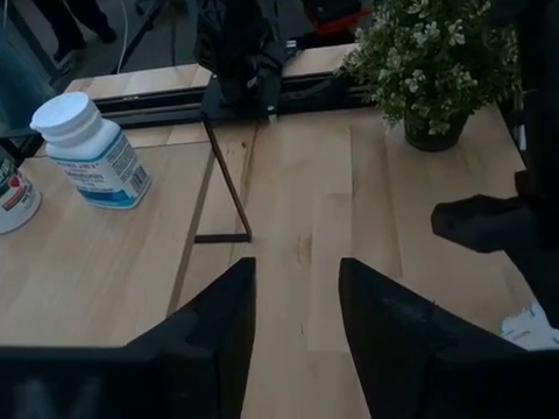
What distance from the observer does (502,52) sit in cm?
33.6

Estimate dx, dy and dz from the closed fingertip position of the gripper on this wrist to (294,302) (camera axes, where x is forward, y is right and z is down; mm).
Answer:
(276, 8, 74)

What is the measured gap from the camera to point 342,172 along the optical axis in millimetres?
491

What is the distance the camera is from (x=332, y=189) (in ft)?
1.563

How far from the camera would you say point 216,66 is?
1.704 feet

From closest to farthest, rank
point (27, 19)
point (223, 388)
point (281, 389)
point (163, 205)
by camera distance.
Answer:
1. point (223, 388)
2. point (163, 205)
3. point (281, 389)
4. point (27, 19)

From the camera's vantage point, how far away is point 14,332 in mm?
238

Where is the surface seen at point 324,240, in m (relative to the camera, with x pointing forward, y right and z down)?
(0.428, 0.050, 0.035)

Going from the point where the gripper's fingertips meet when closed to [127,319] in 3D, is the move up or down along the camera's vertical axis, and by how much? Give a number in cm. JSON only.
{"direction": "down", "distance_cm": 4.8}

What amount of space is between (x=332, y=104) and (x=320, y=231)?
23.1 cm

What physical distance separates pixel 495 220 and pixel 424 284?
17.7cm

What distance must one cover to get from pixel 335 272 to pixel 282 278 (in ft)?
0.188

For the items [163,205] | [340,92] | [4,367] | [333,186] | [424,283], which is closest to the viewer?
[4,367]

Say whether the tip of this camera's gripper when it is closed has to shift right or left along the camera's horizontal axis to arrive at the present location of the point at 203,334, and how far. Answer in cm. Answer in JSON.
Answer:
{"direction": "left", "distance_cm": 2.0}

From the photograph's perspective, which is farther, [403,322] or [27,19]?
[27,19]

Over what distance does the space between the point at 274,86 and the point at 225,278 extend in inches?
21.16

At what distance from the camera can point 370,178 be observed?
47.6 centimetres

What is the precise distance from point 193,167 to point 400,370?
0.876 feet

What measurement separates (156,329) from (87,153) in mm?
219

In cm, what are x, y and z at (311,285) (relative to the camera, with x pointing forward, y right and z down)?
(39.4, 3.3, 8.0)

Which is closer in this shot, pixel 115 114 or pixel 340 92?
pixel 340 92

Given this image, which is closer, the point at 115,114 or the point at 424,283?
the point at 424,283

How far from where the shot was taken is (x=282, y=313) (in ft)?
1.246

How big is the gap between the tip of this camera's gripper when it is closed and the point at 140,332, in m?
0.155

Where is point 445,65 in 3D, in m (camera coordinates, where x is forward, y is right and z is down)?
(0.347, 0.151, -0.131)

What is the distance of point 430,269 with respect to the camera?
0.384 m

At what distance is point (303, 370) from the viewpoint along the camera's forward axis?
0.341 metres
